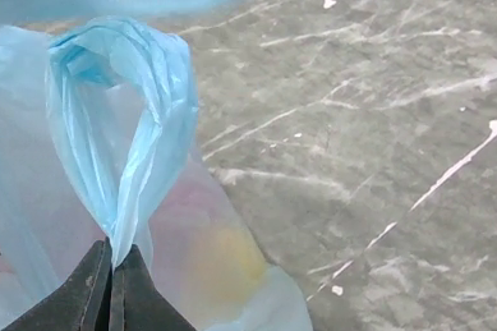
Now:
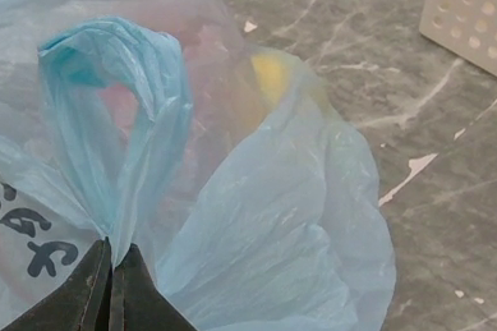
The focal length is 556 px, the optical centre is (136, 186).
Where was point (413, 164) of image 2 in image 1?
[494, 125]
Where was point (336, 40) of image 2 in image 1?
[416, 7]
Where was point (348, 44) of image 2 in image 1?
[428, 10]
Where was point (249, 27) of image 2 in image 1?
[329, 3]
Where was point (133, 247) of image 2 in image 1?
on the gripper
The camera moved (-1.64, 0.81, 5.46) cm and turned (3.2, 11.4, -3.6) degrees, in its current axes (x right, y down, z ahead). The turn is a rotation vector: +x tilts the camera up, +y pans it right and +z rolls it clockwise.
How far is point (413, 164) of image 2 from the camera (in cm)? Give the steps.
In image 1: (494, 125)
Lens distortion: small
Without the rotation = (494, 125) rotated by (-3.2, -11.4, 3.6) degrees = (355, 178)
Shift in x = 355 - 413 = -58 px
Pixels from centre = 355 - 136 = 219 px
Depth = (focal length · move right - pixels from centre · move ahead) / shift = (556 · (-1.64) - 219 · 5.46) / (-58) = (-911.84 - 1195.74) / (-58) = -2107.58 / (-58) = 36.3 cm
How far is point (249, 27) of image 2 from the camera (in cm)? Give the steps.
In image 1: (329, 3)
Lens distortion: small
Without the rotation = (329, 3) rotated by (-3.2, -11.4, 3.6) degrees = (219, 53)
Shift in x = 219 - 249 = -30 px
Pixels from centre = 219 - 136 = 83 px
Depth = (focal length · move right - pixels from centre · move ahead) / shift = (556 · (-1.64) - 83 · 5.46) / (-30) = (-911.84 - 453.18) / (-30) = -1365.02 / (-30) = 45.5 cm
